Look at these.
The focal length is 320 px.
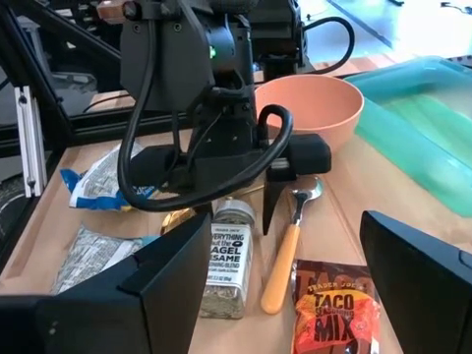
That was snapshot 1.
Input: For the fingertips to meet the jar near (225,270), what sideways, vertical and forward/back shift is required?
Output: Left by 43mm / down by 115mm / forward by 129mm
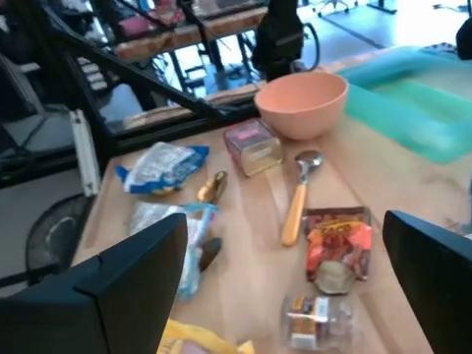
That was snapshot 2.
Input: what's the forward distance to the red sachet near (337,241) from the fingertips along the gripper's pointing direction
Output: 187mm
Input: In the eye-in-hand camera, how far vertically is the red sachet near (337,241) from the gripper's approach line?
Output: Down by 123mm
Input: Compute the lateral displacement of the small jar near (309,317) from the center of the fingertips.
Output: Right by 25mm
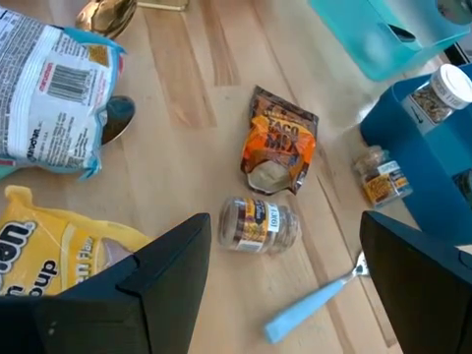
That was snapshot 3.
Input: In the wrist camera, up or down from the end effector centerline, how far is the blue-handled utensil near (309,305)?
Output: Down by 134mm
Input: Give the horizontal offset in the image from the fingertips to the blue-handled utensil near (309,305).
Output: Right by 26mm
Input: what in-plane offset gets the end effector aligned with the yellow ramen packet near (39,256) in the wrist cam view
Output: Left by 133mm / down by 48mm
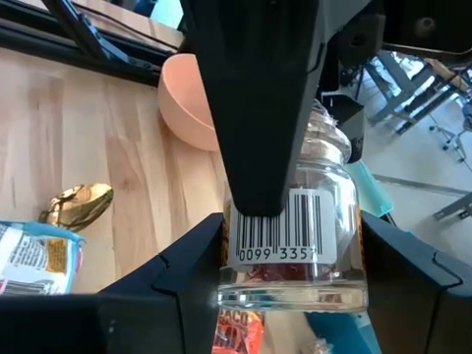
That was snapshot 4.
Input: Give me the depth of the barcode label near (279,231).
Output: 79mm
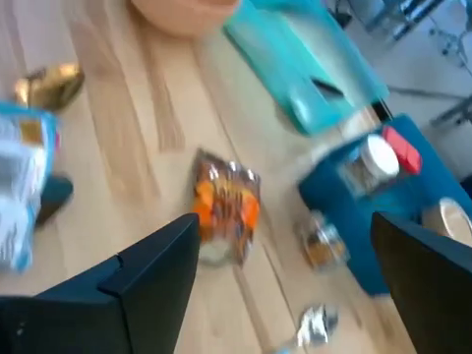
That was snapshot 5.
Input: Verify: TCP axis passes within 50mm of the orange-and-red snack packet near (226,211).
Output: No
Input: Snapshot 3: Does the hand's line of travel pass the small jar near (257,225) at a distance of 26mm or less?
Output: No
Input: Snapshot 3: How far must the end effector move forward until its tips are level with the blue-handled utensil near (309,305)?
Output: 108mm
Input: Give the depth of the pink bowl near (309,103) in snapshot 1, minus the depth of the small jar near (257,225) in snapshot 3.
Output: 244mm
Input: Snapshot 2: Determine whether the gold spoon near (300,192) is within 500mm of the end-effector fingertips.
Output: Yes
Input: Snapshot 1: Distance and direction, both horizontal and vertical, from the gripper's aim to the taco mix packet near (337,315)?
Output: Right by 48mm / down by 139mm
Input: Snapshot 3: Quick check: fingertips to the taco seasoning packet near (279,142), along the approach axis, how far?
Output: 192mm
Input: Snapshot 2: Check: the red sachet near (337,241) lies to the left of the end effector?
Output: No
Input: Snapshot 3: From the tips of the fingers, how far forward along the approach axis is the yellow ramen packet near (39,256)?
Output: 50mm
